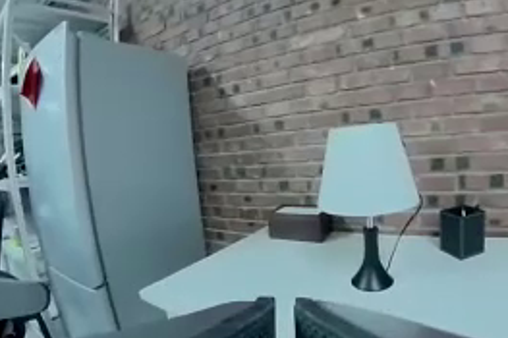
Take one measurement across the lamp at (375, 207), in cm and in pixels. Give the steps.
True span ≈ 18.4 cm
Edges: (319, 207), (412, 207)
Apparent span = 412 − 319 = 93 px
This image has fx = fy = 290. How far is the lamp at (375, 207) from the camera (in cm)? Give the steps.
Depth = focal length × true span / apparent span = 290 × 18.4 / 93 = 57.4 cm
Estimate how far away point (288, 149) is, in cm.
109.6
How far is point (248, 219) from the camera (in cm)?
122.4
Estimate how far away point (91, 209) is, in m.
0.824
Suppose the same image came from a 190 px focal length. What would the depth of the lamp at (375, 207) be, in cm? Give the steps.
Depth = focal length × true span / apparent span = 190 × 18.4 / 93 = 37.6 cm
